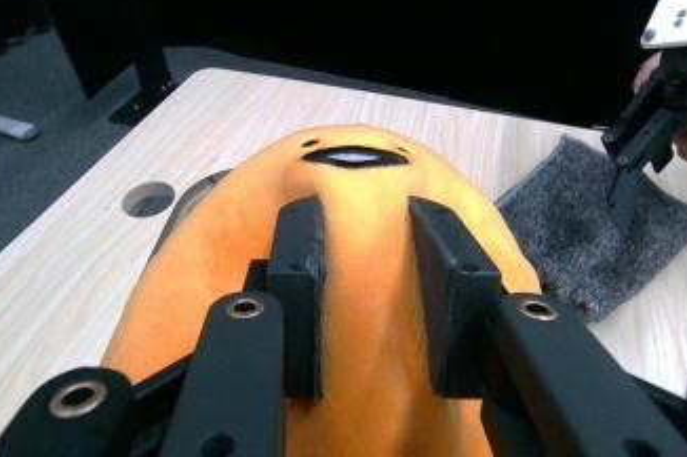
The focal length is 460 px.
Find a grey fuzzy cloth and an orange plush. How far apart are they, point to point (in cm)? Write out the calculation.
Grey fuzzy cloth: pixel (597, 264), depth ≈ 34.2 cm
Orange plush: pixel (380, 415), depth ≈ 8.0 cm
Gap across the image ≈ 19.7 cm
Depth gap = 34.2 − 8.0 = 26.2 cm
Distance = √(gap across the image² + depth gap²) = √(19.7² + 26.2²) = 32.8 cm
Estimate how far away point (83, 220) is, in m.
0.420
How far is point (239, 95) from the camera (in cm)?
56.6
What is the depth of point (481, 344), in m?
0.076
